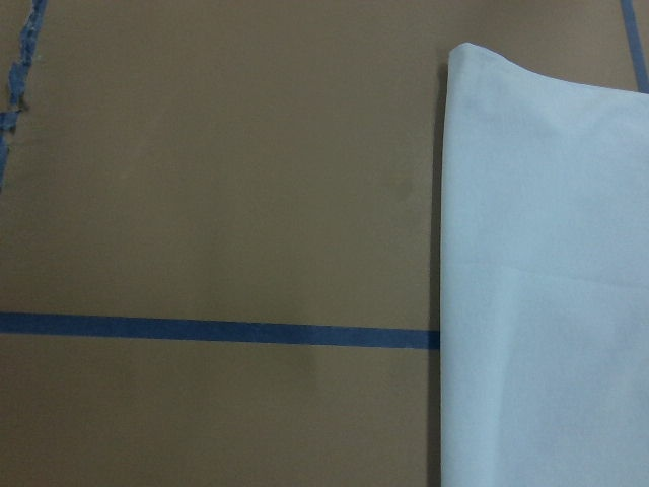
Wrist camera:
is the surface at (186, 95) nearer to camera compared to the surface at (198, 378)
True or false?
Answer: false
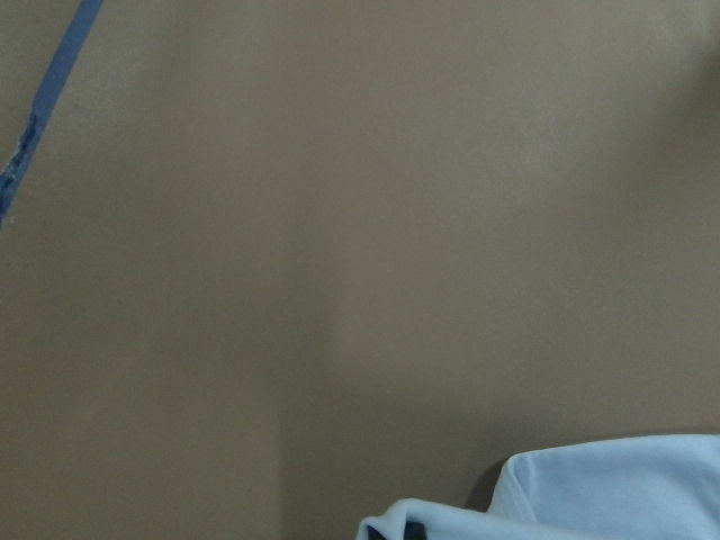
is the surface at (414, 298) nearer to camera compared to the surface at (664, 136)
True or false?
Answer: true
